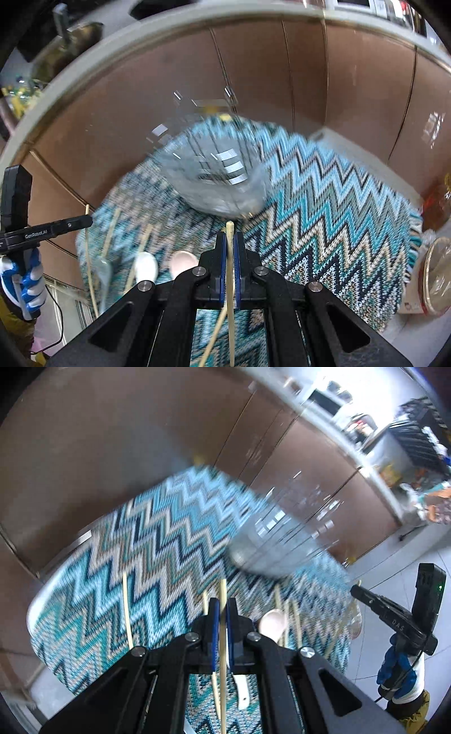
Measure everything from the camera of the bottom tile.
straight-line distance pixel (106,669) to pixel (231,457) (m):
0.673
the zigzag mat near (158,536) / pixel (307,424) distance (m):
0.999
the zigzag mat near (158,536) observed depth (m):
0.274
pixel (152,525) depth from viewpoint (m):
0.279
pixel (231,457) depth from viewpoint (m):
0.558
